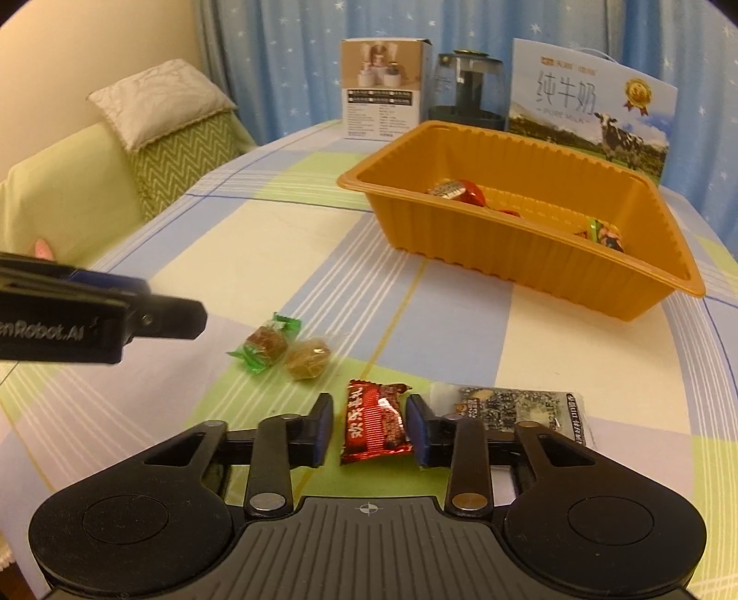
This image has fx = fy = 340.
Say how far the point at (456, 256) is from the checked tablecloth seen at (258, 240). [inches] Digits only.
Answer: 7.0
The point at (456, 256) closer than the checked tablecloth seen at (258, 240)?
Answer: yep
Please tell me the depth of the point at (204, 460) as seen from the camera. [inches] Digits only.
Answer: 2.6
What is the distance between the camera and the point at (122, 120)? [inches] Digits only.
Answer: 30.3
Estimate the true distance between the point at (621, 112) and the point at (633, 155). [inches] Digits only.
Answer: 2.8
